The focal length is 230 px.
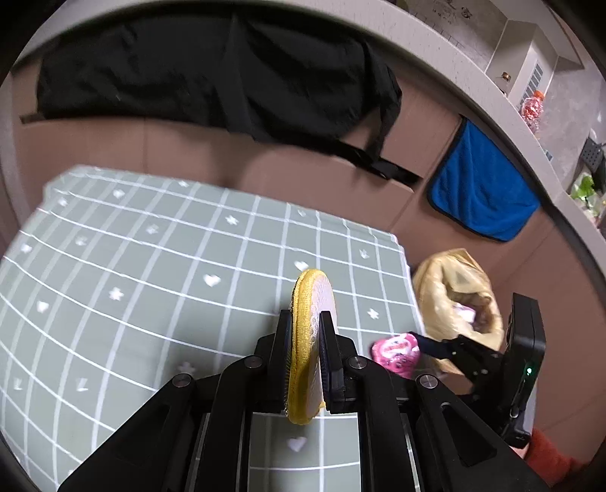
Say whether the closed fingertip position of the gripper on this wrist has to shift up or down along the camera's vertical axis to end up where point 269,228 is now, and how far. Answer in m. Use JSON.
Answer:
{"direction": "up", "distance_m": 0.070}

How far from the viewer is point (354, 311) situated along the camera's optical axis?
26.6 cm

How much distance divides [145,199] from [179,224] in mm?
76

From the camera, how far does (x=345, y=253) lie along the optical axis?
32.6 centimetres

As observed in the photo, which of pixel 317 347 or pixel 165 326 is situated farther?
pixel 165 326

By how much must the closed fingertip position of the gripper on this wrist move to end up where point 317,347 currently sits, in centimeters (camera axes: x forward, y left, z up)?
(-2.7, -0.7, -0.8)

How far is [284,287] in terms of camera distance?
0.26 metres

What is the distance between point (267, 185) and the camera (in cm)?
34.2

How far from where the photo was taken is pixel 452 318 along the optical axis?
0.31m

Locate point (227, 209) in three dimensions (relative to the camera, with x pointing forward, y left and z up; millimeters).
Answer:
(306, 106, 64)

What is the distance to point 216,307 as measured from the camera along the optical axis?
0.21 metres

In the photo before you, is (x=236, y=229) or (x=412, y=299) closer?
(x=236, y=229)

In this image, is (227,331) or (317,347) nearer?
(317,347)

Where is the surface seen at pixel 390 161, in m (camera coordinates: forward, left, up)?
(0.313, -0.130, 0.142)

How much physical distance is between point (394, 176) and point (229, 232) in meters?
0.26

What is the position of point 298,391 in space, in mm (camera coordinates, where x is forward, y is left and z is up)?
(96, 2, -64)

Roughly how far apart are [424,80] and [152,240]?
40.4 centimetres

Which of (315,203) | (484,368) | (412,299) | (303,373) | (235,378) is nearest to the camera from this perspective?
(235,378)

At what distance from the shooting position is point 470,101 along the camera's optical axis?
21.5 cm

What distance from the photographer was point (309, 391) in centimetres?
9.9

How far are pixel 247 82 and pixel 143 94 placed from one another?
149mm

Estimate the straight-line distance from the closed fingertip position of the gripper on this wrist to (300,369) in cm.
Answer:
3.8

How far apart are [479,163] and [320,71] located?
29.4 cm

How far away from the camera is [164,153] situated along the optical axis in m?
0.29

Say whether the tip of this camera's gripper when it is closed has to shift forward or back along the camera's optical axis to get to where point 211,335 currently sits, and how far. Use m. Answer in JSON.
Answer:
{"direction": "forward", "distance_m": 0.060}

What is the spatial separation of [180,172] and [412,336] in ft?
1.28

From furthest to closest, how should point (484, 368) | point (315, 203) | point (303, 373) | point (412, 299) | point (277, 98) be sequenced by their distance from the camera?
point (315, 203) > point (412, 299) > point (277, 98) > point (484, 368) > point (303, 373)
